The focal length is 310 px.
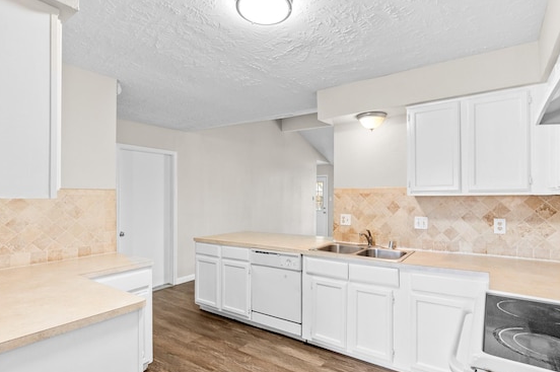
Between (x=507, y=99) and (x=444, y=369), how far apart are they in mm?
1995

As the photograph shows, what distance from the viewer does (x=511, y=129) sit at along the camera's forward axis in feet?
7.11

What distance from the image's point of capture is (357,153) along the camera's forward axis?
323 centimetres

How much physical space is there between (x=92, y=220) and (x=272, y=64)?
6.42 feet

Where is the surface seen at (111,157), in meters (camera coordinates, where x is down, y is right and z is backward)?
(-0.25, -1.46, -2.76)

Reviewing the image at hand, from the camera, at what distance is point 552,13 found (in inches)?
63.6

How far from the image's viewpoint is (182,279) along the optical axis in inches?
194

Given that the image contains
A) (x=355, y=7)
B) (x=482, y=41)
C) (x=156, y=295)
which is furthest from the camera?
(x=156, y=295)

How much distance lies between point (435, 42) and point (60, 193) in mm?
2977

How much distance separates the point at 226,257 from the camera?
3.38m

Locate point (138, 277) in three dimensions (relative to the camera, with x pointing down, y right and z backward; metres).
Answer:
(0.67, -1.03, -2.29)

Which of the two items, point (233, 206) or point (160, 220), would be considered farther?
point (233, 206)

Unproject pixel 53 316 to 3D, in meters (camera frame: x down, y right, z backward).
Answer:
(0.54, -0.93, -1.30)

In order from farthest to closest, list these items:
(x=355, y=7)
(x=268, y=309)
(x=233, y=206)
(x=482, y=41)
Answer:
(x=233, y=206), (x=268, y=309), (x=482, y=41), (x=355, y=7)

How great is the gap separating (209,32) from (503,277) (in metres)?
2.42

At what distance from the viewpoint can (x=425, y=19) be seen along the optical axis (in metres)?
1.86

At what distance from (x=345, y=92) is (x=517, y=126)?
1.44 meters

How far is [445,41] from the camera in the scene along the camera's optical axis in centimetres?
211

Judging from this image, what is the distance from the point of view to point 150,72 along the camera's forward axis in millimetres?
2749

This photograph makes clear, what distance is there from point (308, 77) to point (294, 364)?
247 centimetres

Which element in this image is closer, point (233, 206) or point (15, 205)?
point (15, 205)

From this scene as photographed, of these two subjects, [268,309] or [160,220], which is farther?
[160,220]

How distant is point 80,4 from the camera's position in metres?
1.79
